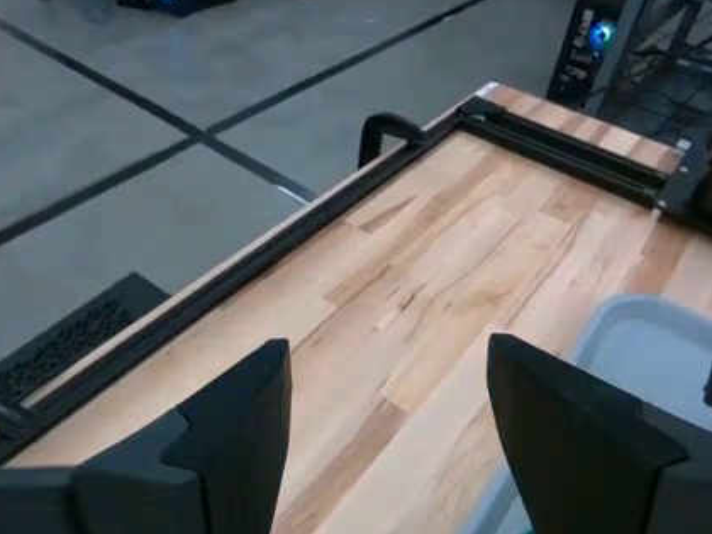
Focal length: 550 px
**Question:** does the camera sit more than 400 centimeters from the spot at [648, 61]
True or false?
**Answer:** false

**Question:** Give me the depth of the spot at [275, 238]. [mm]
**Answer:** 643 millimeters from the camera.

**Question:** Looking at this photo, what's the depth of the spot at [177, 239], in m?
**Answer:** Maybe 1.967 meters.

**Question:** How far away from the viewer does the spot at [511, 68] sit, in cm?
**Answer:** Its depth is about 318.3 centimeters.

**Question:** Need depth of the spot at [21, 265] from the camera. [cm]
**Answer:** Close to 183.6 centimeters.

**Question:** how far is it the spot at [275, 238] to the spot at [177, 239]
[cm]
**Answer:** About 143.7 centimeters, straight-line.

